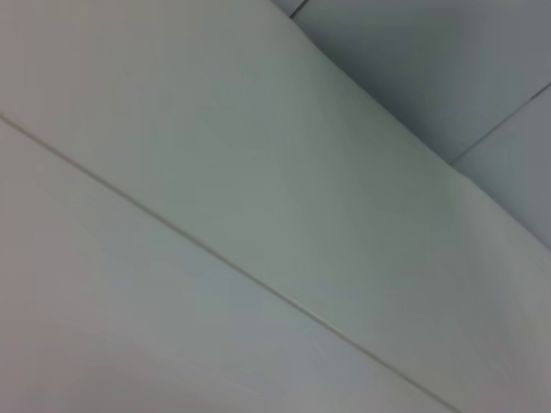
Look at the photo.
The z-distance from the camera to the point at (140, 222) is 32 cm.
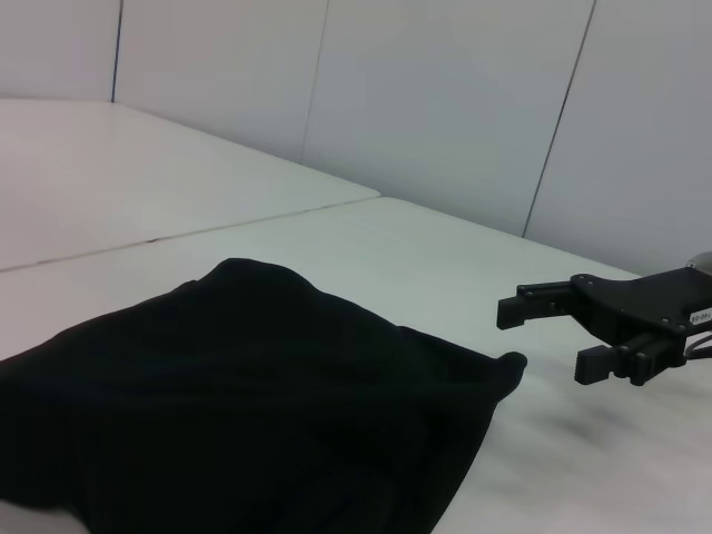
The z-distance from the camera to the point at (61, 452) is 31 cm.
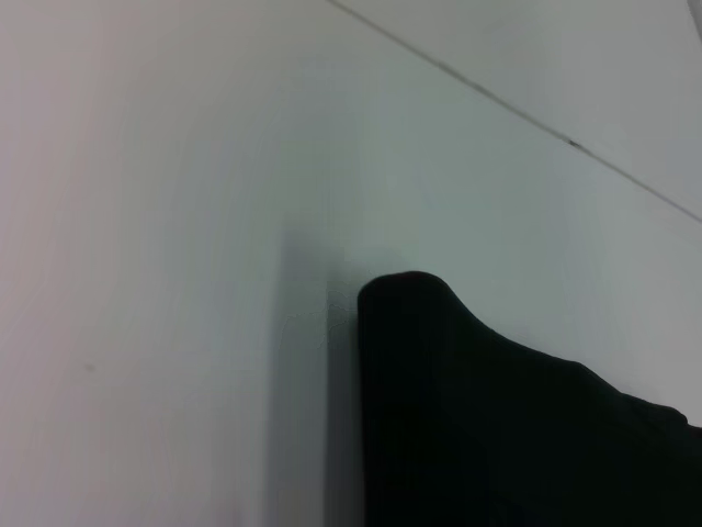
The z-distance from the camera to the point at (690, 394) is 45 cm.
